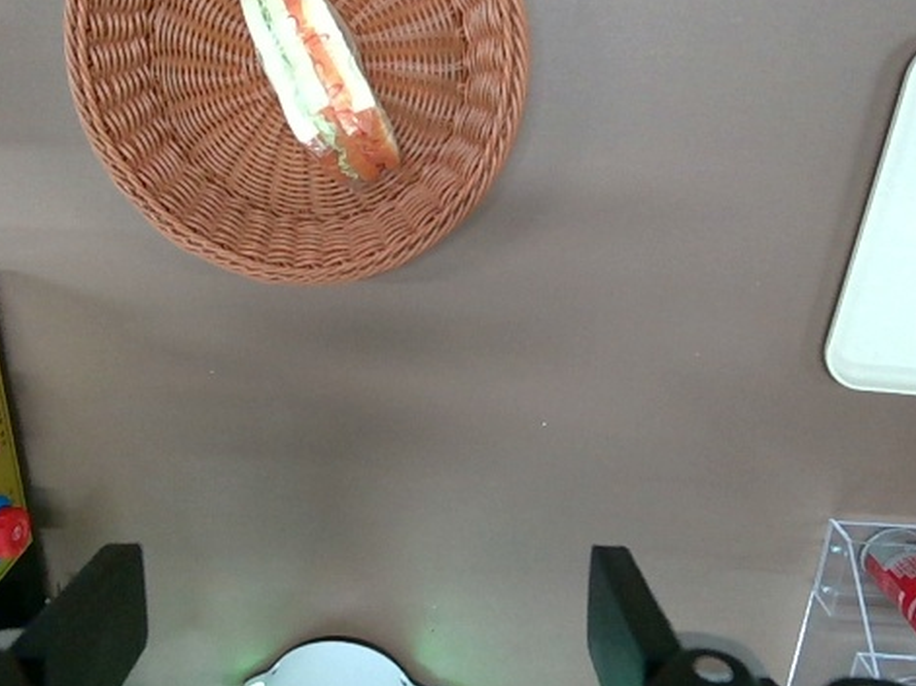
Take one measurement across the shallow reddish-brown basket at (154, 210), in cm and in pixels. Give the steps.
Real size ≈ 29.5 cm
Opposite edges: (67, 61), (529, 61)
Apparent size = 529 − 67 = 462 px
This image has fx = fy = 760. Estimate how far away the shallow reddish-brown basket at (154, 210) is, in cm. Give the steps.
Depth = focal length × real size / apparent size = 760 × 29.5 / 462 = 48.5 cm
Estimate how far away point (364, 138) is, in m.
0.432
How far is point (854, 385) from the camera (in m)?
0.583
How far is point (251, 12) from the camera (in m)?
0.481
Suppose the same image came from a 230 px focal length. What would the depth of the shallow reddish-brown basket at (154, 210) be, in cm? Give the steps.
Depth = focal length × real size / apparent size = 230 × 29.5 / 462 = 14.7 cm
